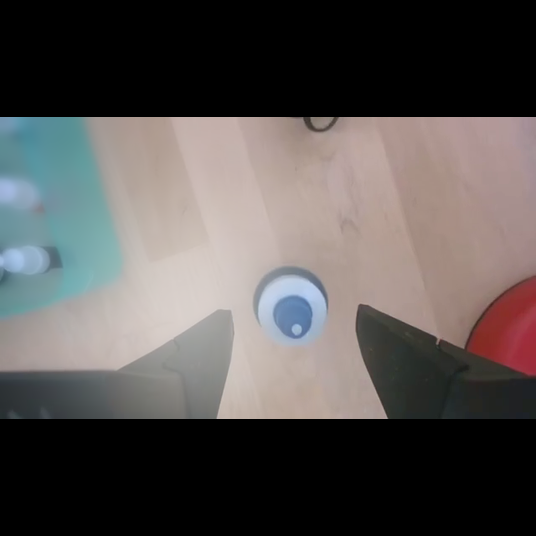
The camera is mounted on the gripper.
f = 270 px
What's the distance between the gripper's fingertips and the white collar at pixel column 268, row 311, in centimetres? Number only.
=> 1.4
